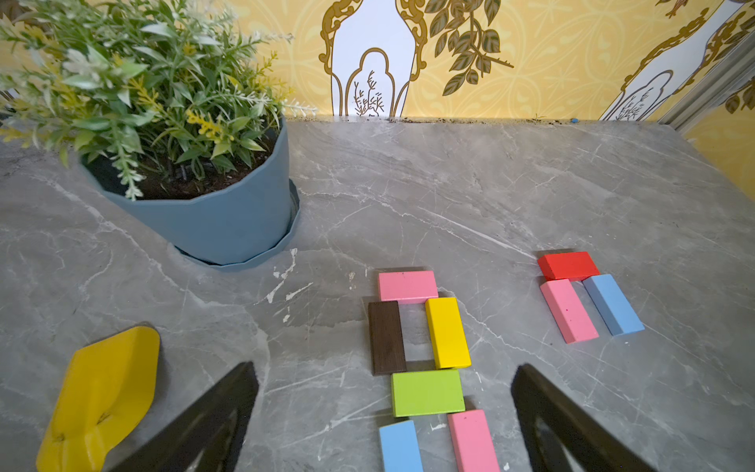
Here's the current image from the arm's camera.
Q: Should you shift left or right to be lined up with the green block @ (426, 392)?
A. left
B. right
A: B
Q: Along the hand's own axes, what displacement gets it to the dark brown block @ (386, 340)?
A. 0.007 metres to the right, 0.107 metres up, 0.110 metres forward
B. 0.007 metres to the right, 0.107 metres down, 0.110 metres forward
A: B
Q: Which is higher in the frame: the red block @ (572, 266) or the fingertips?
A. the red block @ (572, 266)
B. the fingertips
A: A
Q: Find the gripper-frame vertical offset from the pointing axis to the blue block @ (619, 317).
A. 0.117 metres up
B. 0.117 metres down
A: B
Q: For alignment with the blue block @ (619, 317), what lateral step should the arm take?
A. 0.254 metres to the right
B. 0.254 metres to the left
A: A
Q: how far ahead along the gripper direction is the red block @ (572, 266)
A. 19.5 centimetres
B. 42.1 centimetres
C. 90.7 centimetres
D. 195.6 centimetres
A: A
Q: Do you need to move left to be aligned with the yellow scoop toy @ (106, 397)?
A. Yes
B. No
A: A
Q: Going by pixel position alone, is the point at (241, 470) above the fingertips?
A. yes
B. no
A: B
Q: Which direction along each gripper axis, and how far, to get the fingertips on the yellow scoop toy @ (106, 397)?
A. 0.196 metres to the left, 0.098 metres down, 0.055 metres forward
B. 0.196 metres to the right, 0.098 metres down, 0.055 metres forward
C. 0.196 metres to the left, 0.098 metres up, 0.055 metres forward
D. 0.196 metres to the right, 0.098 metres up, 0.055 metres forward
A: A
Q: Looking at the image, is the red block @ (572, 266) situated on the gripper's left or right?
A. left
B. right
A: B
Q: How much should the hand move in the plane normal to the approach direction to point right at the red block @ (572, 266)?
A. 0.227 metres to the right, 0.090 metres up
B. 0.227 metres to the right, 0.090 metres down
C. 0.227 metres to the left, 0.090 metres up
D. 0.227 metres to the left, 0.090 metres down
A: B
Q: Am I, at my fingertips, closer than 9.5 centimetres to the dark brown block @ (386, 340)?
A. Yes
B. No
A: B
